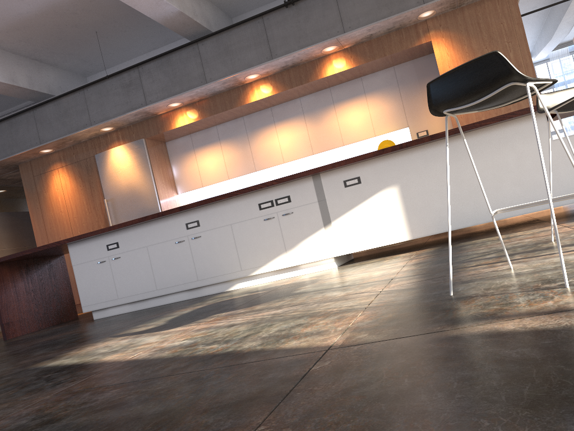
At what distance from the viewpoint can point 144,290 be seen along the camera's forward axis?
5396mm

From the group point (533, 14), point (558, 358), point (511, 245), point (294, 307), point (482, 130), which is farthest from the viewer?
point (533, 14)

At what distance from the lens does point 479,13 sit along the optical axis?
20.3 ft

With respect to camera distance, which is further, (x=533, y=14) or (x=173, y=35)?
(x=533, y=14)

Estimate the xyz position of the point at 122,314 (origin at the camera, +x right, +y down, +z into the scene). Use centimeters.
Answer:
(-204, 97, 544)

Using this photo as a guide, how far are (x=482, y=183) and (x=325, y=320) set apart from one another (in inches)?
110

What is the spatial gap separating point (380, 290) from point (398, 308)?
1.98 feet

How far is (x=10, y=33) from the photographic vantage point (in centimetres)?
672

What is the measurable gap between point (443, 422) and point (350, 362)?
20.0 inches

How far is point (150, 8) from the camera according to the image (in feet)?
19.6

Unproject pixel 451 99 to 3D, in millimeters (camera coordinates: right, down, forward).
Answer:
(544, -483, 1885)

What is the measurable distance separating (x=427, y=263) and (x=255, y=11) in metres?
5.91

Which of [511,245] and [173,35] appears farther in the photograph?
[173,35]

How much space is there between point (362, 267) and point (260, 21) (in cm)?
405

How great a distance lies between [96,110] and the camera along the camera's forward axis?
741cm

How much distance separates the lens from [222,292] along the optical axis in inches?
201

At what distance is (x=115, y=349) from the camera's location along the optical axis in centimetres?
268

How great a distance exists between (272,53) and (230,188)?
8.18 ft

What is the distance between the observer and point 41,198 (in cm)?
841

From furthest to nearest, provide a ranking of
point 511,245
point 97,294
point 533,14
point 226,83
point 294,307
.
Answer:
point 533,14
point 226,83
point 97,294
point 511,245
point 294,307

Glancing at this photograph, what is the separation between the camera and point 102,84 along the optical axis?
7.35 metres

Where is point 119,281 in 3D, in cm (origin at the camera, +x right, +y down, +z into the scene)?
(-209, 61, 549)

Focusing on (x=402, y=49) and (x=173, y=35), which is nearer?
(x=402, y=49)
